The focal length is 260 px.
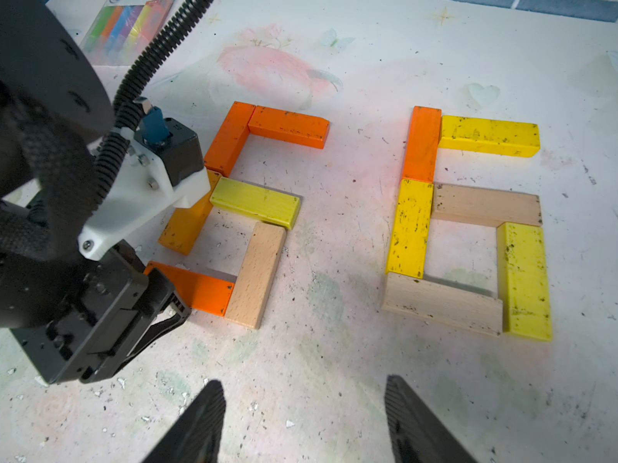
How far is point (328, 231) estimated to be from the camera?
261 millimetres

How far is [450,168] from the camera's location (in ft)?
0.917

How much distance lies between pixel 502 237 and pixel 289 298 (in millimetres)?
196

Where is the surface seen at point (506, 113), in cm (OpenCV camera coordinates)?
(21.7, -12.1, 30.1)

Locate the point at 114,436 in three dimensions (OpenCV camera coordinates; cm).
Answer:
(-16.1, 15.7, 20.2)

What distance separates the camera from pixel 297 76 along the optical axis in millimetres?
347

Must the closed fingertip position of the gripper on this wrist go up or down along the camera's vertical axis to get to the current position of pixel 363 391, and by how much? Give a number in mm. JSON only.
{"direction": "down", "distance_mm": 66}

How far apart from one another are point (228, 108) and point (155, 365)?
28.2cm

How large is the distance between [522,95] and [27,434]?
578 mm

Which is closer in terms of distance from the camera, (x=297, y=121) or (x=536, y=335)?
(x=536, y=335)

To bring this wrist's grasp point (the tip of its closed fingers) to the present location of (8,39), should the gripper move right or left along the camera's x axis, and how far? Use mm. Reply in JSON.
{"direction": "left", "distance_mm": 72}

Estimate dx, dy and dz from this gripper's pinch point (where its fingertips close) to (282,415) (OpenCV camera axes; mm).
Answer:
(-18, 84, 109)

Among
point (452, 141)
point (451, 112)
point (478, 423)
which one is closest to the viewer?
point (478, 423)

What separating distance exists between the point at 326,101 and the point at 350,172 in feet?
0.332

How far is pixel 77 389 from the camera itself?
0.713ft

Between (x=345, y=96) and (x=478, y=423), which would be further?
(x=345, y=96)

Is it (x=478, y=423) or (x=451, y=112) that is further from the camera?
(x=451, y=112)

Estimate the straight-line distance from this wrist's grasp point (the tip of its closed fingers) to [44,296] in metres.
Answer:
0.129

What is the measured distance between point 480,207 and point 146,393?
33.3 cm

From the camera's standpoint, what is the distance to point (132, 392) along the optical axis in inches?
8.43

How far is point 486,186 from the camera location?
0.882 ft

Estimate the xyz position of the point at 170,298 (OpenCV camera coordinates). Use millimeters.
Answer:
(-89, 40, 162)

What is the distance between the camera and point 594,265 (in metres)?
0.234

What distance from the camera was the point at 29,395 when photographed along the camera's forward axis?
0.713ft

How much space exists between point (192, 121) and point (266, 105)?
9.7 centimetres

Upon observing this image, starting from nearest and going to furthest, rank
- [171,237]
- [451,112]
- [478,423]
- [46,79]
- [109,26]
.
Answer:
[46,79]
[478,423]
[171,237]
[451,112]
[109,26]

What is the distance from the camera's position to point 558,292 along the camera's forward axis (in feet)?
0.747
